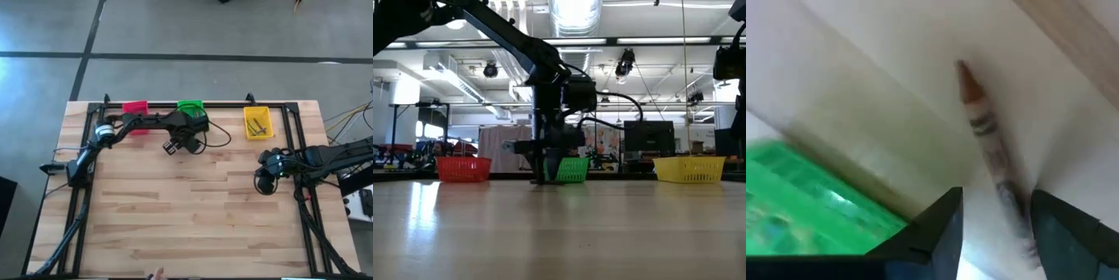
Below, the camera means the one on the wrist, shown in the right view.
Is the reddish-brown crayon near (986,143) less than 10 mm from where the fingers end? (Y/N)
N

